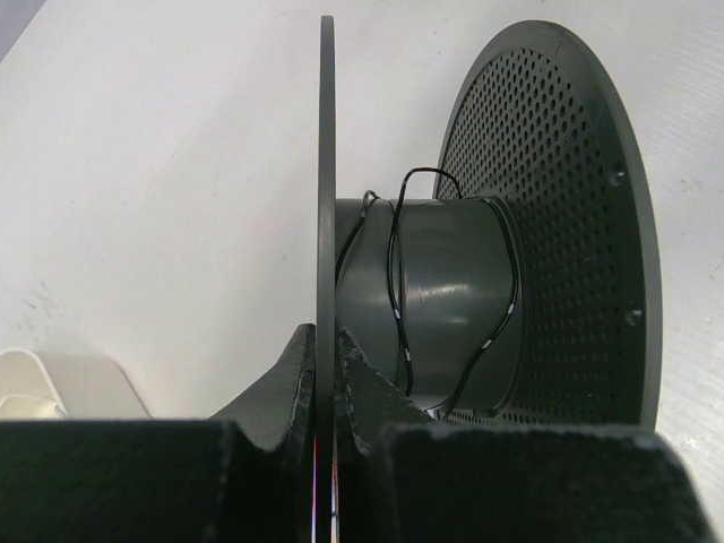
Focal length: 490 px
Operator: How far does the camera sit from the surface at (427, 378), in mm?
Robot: 165 mm
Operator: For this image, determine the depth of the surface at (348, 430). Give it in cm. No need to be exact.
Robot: 7 cm
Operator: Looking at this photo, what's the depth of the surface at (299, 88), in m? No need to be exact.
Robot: 0.39 m
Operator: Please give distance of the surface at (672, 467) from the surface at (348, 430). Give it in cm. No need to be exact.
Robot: 5 cm
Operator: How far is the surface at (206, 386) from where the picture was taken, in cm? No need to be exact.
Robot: 35 cm
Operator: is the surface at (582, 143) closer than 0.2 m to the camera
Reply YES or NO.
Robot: YES
